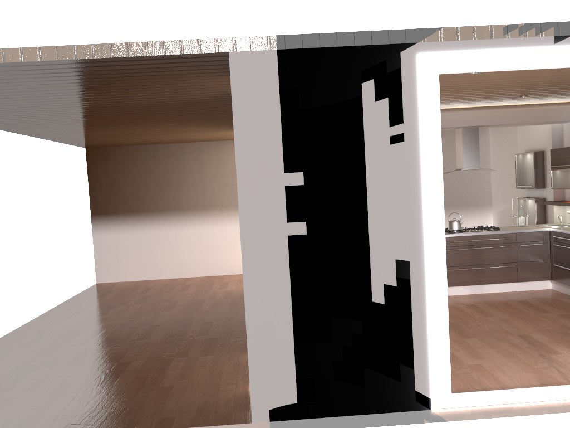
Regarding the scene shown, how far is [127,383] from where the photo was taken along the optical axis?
15.0 feet

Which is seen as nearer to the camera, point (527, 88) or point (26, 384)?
point (26, 384)

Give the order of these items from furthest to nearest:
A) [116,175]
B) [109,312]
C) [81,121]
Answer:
[116,175] → [109,312] → [81,121]

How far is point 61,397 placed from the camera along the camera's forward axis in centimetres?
433

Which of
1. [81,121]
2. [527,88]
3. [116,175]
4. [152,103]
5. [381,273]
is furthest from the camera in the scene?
[116,175]

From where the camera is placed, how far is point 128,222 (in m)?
9.87

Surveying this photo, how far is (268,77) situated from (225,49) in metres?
0.36

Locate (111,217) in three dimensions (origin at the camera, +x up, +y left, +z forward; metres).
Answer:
(-0.07, 3.46, 9.85)

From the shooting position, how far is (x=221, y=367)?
483 cm

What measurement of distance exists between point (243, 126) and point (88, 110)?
2790 mm

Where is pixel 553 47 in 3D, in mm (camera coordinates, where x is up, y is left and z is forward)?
(1208, -1942, 3577)

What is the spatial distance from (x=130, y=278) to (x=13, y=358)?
14.6ft

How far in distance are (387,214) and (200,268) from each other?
6.92m

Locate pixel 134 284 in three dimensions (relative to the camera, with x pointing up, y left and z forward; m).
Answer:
(-1.36, 2.91, 9.55)

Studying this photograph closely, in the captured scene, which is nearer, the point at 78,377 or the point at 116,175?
the point at 78,377

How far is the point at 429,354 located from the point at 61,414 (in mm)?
2945

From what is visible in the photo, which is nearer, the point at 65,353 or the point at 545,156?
the point at 65,353

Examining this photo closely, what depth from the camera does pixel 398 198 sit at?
3.60 metres

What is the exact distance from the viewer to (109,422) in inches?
149

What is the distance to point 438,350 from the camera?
3675 millimetres

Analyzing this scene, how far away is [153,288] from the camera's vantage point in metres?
9.00

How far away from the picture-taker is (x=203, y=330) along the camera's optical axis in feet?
20.1

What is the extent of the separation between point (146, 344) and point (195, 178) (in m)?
4.73
